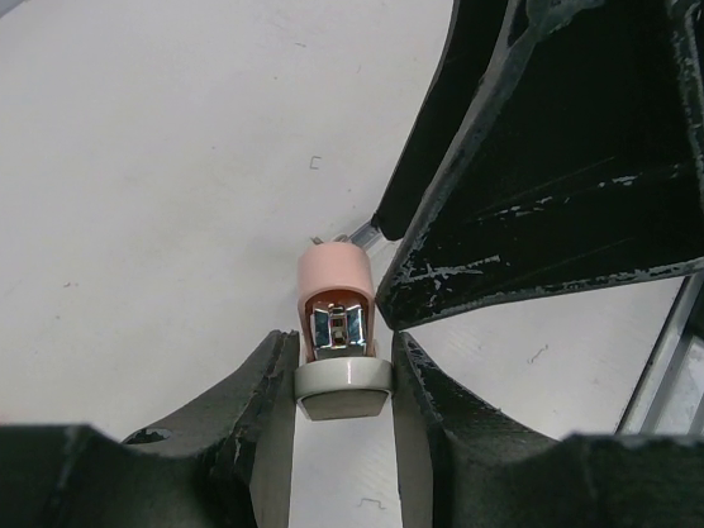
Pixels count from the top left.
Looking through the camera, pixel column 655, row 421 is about 14.1 in away.
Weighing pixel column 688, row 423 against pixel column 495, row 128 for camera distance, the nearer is pixel column 495, row 128.
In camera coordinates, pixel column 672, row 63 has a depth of 3.8 in.
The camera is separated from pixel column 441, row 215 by 4.9 in.
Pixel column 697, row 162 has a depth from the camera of 4.0 in.
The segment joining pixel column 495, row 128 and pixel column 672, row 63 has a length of 1.4 in.
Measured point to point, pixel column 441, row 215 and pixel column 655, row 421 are 13.1 in apart.
